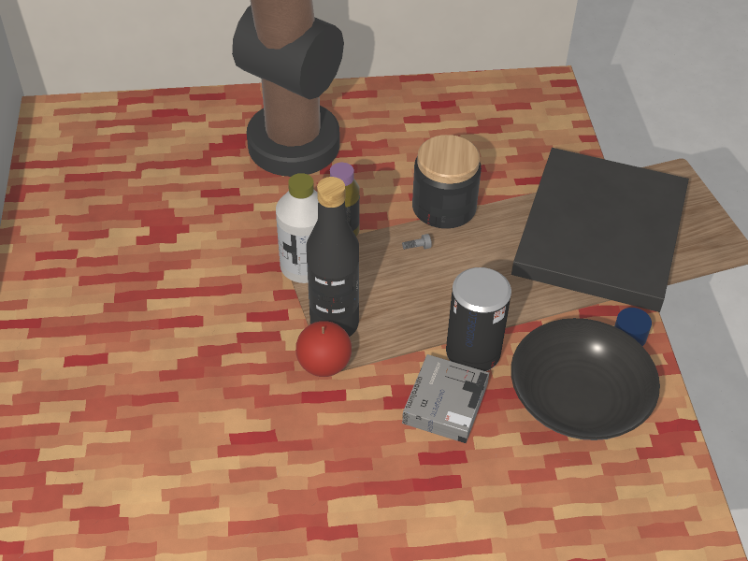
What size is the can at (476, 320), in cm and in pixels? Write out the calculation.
Actual size: about 12.1 cm
Opposite edges: (469, 365), (485, 267)
Size in pixels = sqrt((485 - 469)^2 + (365 - 267)^2) = 99 px
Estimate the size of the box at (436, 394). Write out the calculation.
Actual size: about 7.8 cm
Opposite edges: (413, 387), (478, 408)
Size in pixels = sqrt((478 - 413)^2 + (408 - 387)^2) = 68 px
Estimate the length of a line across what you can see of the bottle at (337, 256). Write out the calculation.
Actual size: about 5.8 cm
Opposite edges: (307, 256), (358, 256)
Size in pixels = 358 - 307 = 51 px
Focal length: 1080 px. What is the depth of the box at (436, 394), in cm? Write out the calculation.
Distance from the camera = focal length * actual size / size in pixels = 1080 * 7.8 / 68 = 123.9 cm
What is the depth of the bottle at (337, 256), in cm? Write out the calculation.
Distance from the camera = focal length * actual size / size in pixels = 1080 * 5.8 / 51 = 122.8 cm
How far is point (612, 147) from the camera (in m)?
2.529
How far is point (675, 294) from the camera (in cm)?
223.6
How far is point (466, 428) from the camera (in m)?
1.200
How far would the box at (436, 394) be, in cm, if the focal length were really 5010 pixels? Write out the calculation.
Distance from the camera = focal length * actual size / size in pixels = 5010 * 7.8 / 68 = 574.7 cm
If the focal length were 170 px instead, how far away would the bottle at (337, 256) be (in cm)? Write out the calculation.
Distance from the camera = focal length * actual size / size in pixels = 170 * 5.8 / 51 = 19.3 cm
